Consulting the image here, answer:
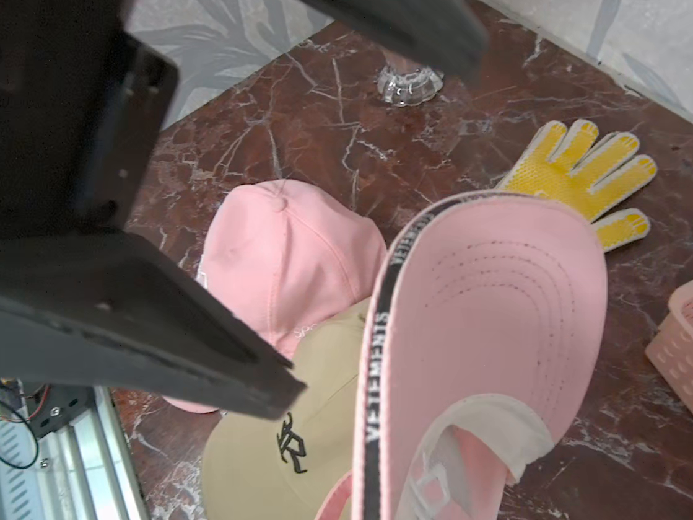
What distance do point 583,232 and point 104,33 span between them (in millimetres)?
150

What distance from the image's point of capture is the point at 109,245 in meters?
0.123

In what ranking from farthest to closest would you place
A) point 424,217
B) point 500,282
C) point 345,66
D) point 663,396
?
1. point 345,66
2. point 663,396
3. point 500,282
4. point 424,217

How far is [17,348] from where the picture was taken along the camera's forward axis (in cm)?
8.2

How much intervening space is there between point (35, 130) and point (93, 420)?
1.505 ft

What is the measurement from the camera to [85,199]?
120 millimetres

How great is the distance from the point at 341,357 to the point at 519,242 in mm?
204

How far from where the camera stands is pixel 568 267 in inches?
5.75

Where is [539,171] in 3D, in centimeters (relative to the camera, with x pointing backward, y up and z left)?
(-46.5, 8.9, -21.6)

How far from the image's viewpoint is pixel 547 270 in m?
0.145

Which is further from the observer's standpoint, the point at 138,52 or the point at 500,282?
the point at 500,282

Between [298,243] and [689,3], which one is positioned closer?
[298,243]

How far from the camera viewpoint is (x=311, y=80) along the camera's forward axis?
67.8 centimetres

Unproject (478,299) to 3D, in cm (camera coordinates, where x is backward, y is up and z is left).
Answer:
(-14.0, -1.3, -4.5)

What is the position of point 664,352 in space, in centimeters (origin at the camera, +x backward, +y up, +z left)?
(-32.8, -7.3, -26.5)

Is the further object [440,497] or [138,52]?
[440,497]

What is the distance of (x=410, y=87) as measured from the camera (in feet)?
1.937

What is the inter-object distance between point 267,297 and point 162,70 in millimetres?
269

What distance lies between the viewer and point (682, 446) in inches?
12.53

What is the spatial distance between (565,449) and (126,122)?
14.97 inches

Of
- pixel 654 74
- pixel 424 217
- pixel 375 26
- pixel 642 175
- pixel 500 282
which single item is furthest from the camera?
pixel 654 74

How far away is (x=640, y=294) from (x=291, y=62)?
589 mm

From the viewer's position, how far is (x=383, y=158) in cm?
56.1
